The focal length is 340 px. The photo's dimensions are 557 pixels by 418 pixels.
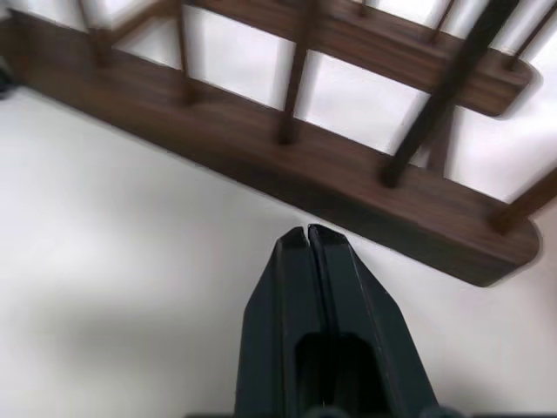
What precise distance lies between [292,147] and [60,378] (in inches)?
3.94

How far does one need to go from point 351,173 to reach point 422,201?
26 millimetres

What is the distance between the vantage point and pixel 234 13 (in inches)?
7.83

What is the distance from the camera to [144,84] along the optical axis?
0.434 feet

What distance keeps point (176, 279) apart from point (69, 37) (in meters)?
0.110

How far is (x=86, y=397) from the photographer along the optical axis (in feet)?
0.308

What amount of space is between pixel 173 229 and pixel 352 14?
153 millimetres

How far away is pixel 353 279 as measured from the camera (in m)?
0.071

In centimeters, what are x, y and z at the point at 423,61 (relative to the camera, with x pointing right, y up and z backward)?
(8.1, 8.1, -18.6)

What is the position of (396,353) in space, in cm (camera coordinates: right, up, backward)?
(2.2, -2.5, -6.1)

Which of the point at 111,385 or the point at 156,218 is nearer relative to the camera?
the point at 111,385

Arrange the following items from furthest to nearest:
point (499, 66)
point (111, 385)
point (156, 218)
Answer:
point (499, 66) > point (156, 218) > point (111, 385)

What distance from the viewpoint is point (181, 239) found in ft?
0.399

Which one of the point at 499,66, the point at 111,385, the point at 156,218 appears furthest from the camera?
the point at 499,66

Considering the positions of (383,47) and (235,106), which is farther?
(383,47)

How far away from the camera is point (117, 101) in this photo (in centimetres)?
13.0

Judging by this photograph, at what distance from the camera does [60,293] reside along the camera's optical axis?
0.107m

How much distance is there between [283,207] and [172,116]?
53mm

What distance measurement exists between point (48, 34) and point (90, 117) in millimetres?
35

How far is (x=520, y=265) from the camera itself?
111 millimetres

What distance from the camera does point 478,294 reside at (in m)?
0.125

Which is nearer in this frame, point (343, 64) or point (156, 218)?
point (156, 218)

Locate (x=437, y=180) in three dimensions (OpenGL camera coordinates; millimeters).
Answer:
(58, 10, -122)
